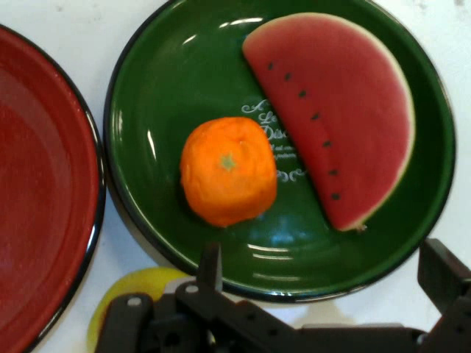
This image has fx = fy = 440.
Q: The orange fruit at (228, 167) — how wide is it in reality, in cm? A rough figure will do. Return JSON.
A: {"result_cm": 6}
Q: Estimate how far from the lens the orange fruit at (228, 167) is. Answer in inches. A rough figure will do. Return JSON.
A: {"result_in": 10}
